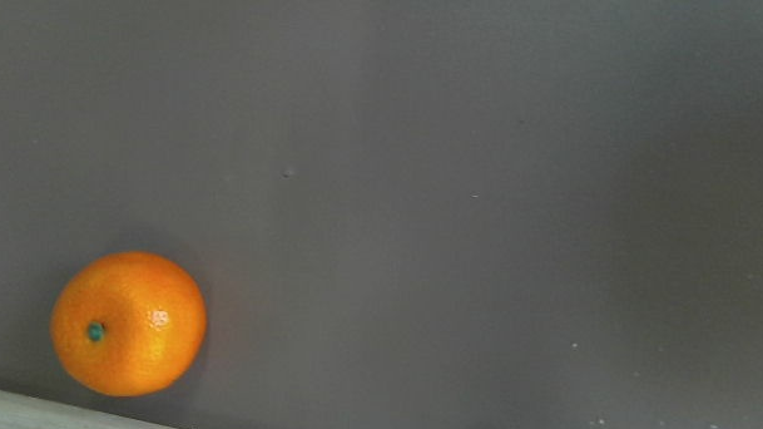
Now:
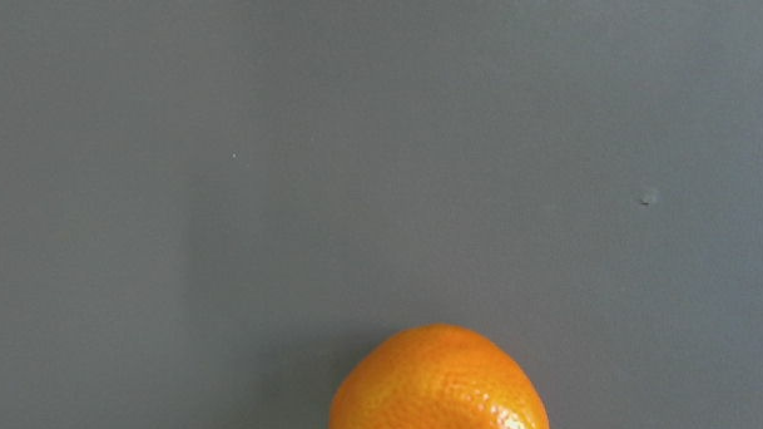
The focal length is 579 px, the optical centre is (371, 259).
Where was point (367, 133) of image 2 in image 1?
[114, 126]
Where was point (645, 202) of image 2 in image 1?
[286, 173]
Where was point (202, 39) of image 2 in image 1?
[11, 62]
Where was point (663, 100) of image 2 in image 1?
[296, 105]
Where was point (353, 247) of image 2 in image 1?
[106, 204]
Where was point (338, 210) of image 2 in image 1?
[96, 178]
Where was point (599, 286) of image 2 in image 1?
[258, 229]
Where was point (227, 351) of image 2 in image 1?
[28, 274]
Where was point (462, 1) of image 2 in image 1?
[172, 37]
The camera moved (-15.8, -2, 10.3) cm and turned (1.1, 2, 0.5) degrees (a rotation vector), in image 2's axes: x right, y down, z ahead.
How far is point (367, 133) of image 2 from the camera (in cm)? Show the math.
Same point in image 1: (114, 126)
Lens distortion: small
Without the rotation = (114, 126) rotated by (-1.1, -2, -0.5) degrees = (89, 138)
Disparity in x = 89 − 367 = -278 px
Pixels from centre = 89 − 371 = -282 px
Depth = (focal length × move right − pixels from centre × move ahead) ÷ disparity = (579 × (-15.8) − (-282) × 10.3) ÷ (-278) = (-9148.2 − (-2904.6)) ÷ (-278) = -6243.6 ÷ (-278) = 22.5 cm
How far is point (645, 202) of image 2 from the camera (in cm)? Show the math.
Same point in image 1: (286, 173)
Lens distortion: small
Without the rotation = (286, 173) rotated by (-1.1, -2, -0.5) degrees = (265, 185)
Disparity in x = 265 − 645 = -380 px
Pixels from centre = 265 − 371 = -106 px
Depth = (focal length × move right − pixels from centre × move ahead) ÷ disparity = (579 × (-15.8) − (-106) × 10.3) ÷ (-380) = (-9148.2 − (-1091.8)) ÷ (-380) = -8056.4 ÷ (-380) = 21.2 cm
